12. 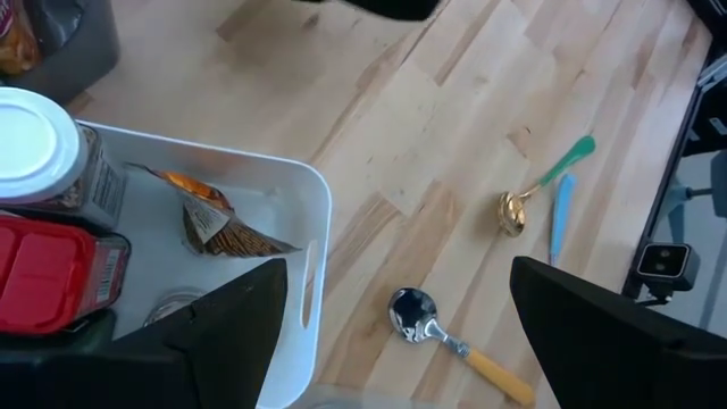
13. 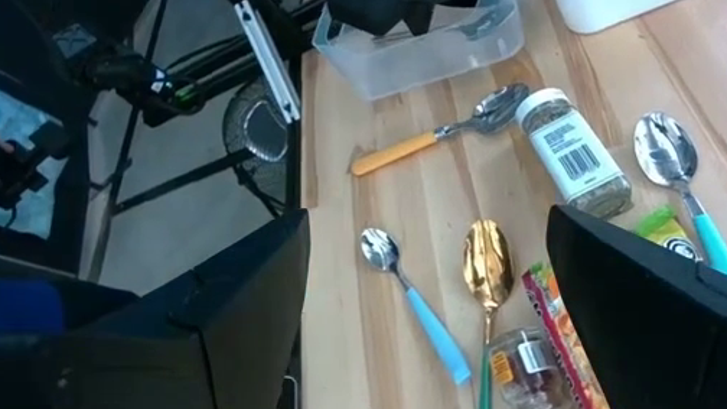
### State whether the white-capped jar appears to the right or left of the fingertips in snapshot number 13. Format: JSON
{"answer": "right"}

